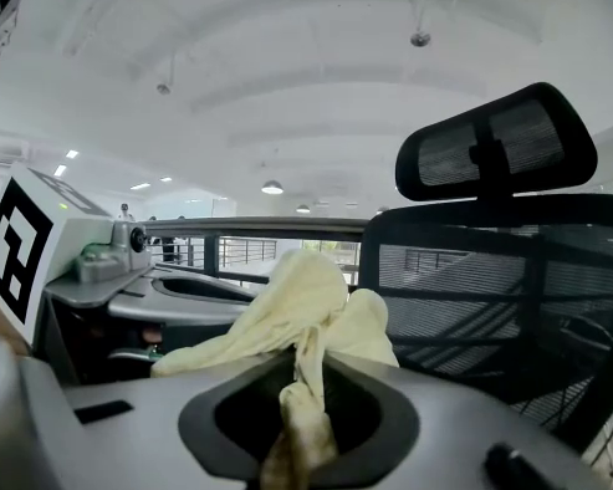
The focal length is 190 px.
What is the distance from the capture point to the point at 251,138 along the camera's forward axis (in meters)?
4.385

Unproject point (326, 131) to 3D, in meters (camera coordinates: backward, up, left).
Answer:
(-4.021, 2.676, -0.467)

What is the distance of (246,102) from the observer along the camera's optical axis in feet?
10.380

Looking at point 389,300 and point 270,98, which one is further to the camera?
point 270,98

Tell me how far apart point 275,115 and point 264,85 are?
33.76 inches

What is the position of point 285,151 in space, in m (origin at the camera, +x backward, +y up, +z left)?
(-4.799, 2.567, 0.569)

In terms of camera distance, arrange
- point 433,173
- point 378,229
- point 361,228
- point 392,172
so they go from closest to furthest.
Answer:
point 433,173, point 378,229, point 361,228, point 392,172

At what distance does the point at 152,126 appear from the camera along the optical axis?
2.631 m

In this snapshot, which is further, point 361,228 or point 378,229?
point 361,228

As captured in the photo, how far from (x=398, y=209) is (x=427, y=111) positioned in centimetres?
416.0

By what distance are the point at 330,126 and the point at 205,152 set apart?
3.030m

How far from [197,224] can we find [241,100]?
3.721 metres

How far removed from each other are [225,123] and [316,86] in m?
2.301

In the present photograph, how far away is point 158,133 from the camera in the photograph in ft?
9.214

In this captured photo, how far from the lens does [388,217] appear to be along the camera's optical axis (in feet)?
1.356

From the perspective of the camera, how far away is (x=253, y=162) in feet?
17.533

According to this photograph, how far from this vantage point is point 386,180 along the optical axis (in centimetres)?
545.2

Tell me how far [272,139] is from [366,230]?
15.885ft

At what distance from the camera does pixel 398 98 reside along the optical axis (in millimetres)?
2760

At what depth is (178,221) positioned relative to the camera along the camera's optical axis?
77.0cm

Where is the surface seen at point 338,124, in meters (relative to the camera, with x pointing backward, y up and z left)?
(-3.785, 2.698, -0.723)

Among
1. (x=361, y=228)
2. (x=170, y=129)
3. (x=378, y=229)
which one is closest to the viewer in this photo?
(x=378, y=229)

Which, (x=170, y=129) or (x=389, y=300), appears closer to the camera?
(x=389, y=300)
